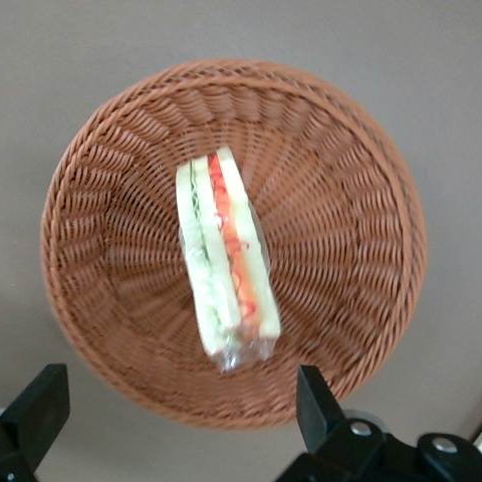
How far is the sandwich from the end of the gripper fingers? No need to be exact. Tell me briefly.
Estimated at 4 inches.
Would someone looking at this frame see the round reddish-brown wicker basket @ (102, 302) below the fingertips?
No.
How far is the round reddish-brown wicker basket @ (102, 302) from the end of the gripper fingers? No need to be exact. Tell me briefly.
Estimated at 8 inches.
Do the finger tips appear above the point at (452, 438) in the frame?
Yes.
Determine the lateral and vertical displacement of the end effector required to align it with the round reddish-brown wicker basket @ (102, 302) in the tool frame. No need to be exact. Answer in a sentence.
The gripper should go 3 inches to the left and 1 inch down.
